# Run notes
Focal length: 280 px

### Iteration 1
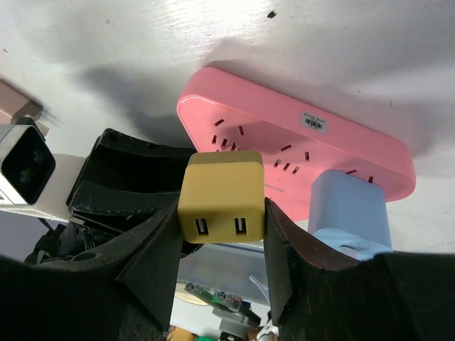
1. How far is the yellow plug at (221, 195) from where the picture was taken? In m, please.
~0.130 meters.
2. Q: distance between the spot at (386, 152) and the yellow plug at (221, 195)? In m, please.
~0.104 meters.
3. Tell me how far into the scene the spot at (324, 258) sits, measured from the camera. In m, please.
~0.070 meters.

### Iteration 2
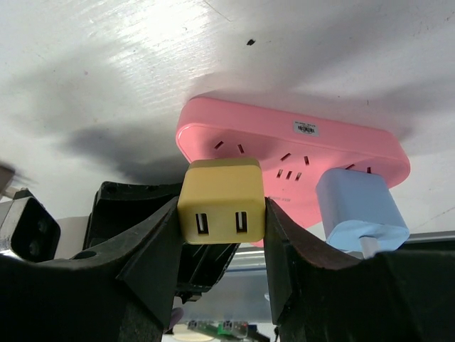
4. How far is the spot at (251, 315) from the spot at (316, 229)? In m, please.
~0.521 meters.
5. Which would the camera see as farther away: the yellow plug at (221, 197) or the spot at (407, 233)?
The spot at (407, 233).
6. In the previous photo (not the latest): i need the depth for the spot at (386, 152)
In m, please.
~0.163 meters.
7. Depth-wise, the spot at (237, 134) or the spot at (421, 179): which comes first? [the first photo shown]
The spot at (237, 134).
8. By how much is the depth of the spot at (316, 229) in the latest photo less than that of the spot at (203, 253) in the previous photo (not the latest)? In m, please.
0.237 meters.
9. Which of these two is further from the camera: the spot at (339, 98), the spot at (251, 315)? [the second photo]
The spot at (251, 315).
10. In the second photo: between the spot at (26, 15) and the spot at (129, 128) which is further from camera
The spot at (129, 128).
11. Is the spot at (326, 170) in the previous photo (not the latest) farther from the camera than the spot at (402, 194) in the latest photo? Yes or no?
No.
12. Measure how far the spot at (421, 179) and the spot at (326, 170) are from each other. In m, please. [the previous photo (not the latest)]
~0.082 meters.
